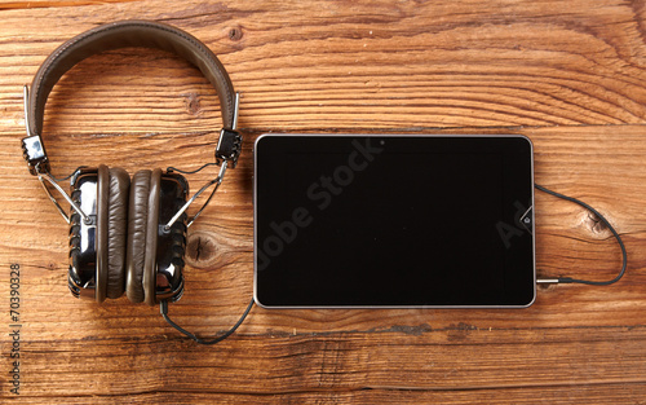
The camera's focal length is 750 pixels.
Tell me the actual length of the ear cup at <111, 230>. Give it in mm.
85
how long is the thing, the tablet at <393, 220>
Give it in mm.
209
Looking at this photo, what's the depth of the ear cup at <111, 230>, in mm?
492
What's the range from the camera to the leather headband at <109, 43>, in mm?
554
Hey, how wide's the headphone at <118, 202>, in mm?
127
